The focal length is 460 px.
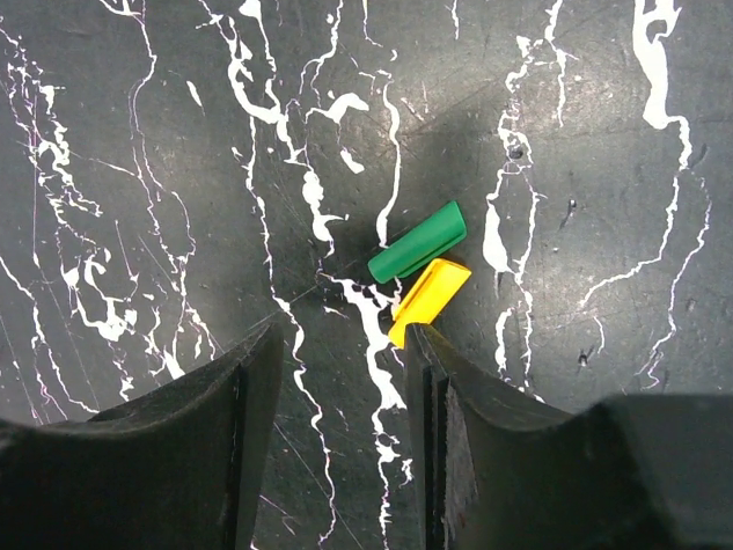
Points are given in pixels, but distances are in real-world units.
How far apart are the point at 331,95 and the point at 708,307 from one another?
0.535 feet

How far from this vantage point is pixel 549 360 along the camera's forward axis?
0.610 feet

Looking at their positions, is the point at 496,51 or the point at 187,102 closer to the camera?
the point at 496,51

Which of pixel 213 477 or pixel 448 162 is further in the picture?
pixel 448 162

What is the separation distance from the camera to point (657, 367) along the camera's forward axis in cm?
17.9

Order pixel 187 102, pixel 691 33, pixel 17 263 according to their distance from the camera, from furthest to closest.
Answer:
1. pixel 17 263
2. pixel 187 102
3. pixel 691 33

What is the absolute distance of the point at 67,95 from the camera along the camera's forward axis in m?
0.191

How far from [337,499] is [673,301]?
0.569 feet

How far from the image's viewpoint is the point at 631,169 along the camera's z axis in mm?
162

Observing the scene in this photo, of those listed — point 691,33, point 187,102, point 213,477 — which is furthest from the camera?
point 187,102

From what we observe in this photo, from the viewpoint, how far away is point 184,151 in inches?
7.43

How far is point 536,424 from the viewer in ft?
0.213

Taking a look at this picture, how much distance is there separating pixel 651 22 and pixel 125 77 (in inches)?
7.69

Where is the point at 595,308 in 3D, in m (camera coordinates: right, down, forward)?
(0.090, 0.013, 0.177)

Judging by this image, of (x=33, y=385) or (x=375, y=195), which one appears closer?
(x=375, y=195)

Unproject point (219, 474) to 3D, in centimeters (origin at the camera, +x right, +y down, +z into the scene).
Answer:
(-2.6, 3.5, 8.0)

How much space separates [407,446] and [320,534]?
73mm

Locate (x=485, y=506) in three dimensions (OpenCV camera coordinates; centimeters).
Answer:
(1.7, 3.2, 6.3)

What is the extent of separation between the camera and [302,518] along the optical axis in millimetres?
230

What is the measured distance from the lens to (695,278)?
16.8 centimetres

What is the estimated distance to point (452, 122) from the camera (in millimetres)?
168

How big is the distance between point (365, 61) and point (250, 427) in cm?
13.3

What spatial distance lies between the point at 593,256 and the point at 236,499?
0.148 metres
